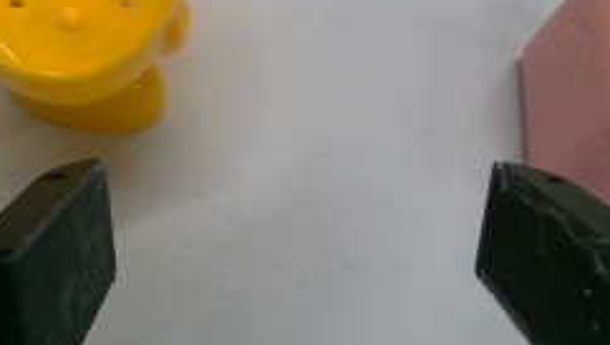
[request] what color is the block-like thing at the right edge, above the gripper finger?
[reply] It's pink.
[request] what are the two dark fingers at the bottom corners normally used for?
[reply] gripping and picking up objects
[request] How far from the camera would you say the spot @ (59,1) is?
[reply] 6.3 inches.
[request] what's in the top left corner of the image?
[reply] a shiny yellow plastic object with small holes in its top
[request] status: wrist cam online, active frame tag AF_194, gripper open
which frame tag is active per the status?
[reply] The active frame tag is AF_194.
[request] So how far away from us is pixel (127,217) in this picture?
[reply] 6.2 inches.
